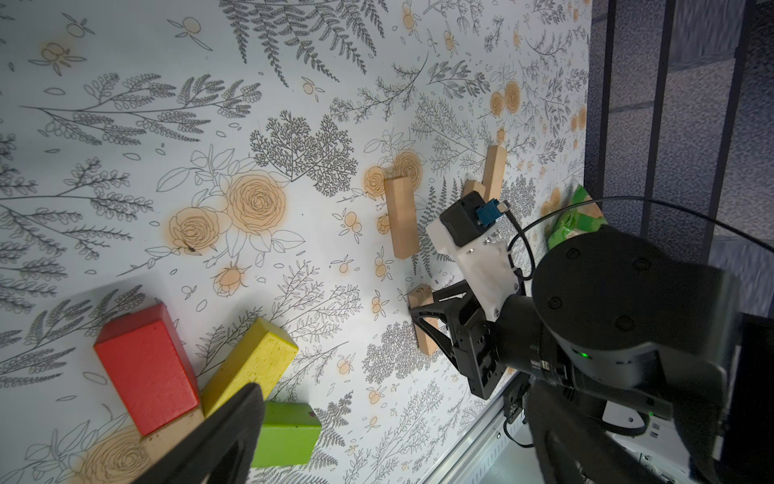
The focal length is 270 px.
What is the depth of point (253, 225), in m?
0.198
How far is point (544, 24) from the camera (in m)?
0.401
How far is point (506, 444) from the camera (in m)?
0.504
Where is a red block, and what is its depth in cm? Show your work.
Pixel: (138, 347)
Opposite edges: (124, 316), (175, 418)
Span in the image = √((175 - 124)² + (418 - 316)²) = 114 px
Actual span ≈ 6.3 cm
Depth = focal length · actual span / span in the image = 270 · 6.3 / 114 = 14.9 cm
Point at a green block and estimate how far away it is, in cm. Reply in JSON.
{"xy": [291, 429], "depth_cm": 20.6}
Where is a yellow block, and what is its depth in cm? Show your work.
Pixel: (259, 360)
Opposite edges: (226, 359), (270, 392)
Span in the image = √((270 - 226)² + (392 - 359)²) = 55 px
Actual span ≈ 3.8 cm
Depth = focal length · actual span / span in the image = 270 · 3.8 / 55 = 18.7 cm
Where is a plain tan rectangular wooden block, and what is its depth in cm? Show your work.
Pixel: (399, 190)
Opposite edges: (397, 177), (408, 256)
Span in the image = √((408 - 397)² + (256 - 177)²) = 80 px
Actual span ≈ 7.4 cm
Depth = focal length · actual span / span in the image = 270 · 7.4 / 80 = 25.0 cm
